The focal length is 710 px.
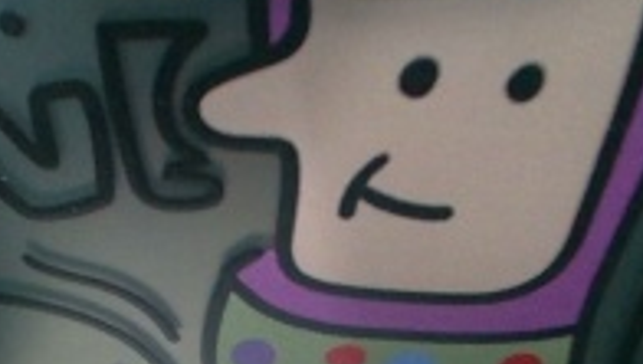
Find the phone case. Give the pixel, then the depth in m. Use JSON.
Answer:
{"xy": [316, 339], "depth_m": 0.057}

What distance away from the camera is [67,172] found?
4.6 centimetres

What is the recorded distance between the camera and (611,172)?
4.8 cm

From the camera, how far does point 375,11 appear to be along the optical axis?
0.040 meters

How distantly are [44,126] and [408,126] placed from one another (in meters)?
0.023

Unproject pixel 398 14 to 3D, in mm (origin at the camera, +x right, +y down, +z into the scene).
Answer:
(4, -9, 40)

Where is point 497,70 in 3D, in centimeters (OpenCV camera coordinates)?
(1.0, -0.6, 4.3)

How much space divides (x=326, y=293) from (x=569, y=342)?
0.020 m

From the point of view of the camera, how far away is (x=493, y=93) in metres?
0.044

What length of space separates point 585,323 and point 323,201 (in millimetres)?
24

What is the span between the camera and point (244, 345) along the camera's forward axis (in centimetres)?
5.7

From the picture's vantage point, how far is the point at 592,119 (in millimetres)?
45

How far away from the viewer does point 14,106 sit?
0.141 feet

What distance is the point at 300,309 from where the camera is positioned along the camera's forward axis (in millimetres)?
54

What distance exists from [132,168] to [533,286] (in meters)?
0.030
